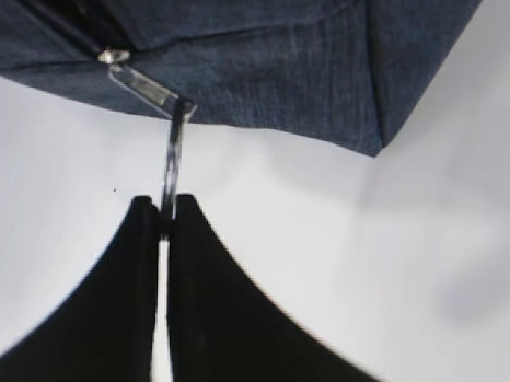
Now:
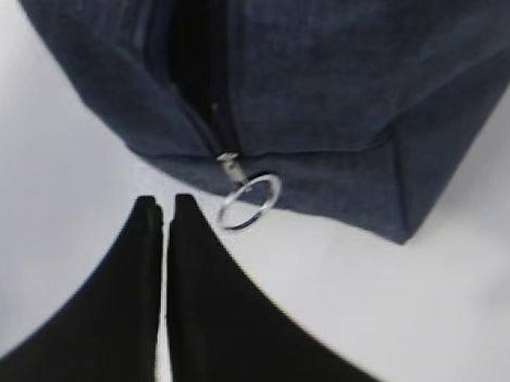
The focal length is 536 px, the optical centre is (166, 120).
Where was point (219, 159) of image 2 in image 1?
[101, 60]
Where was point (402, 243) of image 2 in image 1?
[375, 154]
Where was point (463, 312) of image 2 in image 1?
[455, 234]
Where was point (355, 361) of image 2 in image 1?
[317, 304]
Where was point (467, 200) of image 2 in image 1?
[460, 89]
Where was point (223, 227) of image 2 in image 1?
[151, 147]
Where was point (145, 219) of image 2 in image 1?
on the gripper
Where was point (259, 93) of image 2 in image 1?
out of view
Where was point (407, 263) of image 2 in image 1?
[382, 176]
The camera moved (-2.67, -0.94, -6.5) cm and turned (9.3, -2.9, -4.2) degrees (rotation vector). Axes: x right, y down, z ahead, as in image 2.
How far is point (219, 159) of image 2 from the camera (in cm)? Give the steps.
Same point in image 1: (101, 60)
Lens distortion: small
Without the rotation = (101, 60) rotated by (-9.3, 2.9, 4.2) degrees = (130, 144)
Parallax in x = 130 - 219 = -89 px
Pixels from centre = 130 - 166 = -36 px
Depth = (focal length · move right - pixels from centre · move ahead) / parallax = (536 · (-2.67) - (-36) · (-6.5)) / (-89) = (-1431.12 - 234) / (-89) = -1665.12 / (-89) = 18.7 cm
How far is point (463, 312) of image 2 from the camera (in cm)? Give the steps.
Same point in image 1: (455, 234)
Lens distortion: small
Without the rotation = (455, 234) rotated by (-9.3, 2.9, 4.2) degrees = (495, 358)
Parallax in y = 358 - 312 = 46 px
Pixels from centre = 358 - 120 = 238 px
Depth = (focal length · move down - pixels from centre · move ahead) / parallax = (536 · (-0.94) - 238 · (-6.5)) / 46 = (-503.84 - (-1547)) / 46 = 1043.16 / 46 = 22.7 cm
